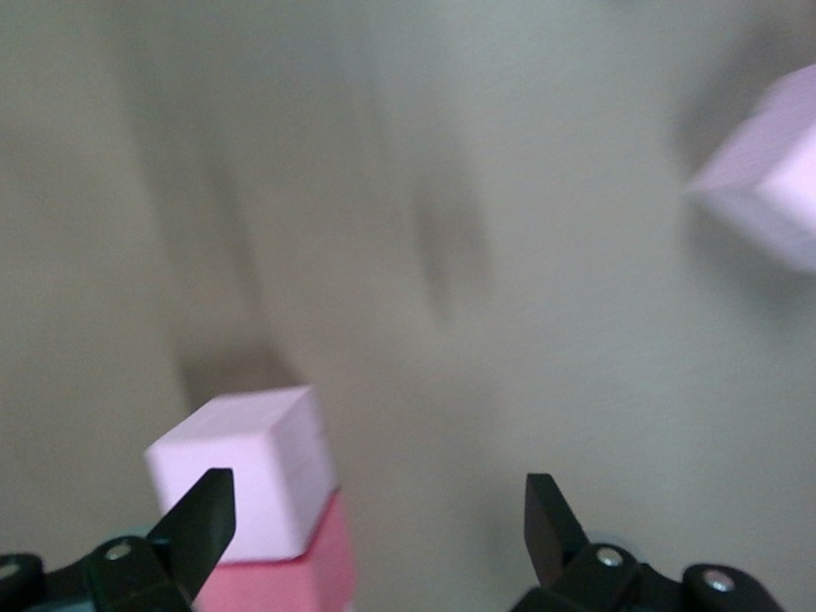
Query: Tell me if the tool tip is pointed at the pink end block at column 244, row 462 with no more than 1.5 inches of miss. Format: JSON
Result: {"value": false}
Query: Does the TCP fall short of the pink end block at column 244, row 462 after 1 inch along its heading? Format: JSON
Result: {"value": true}
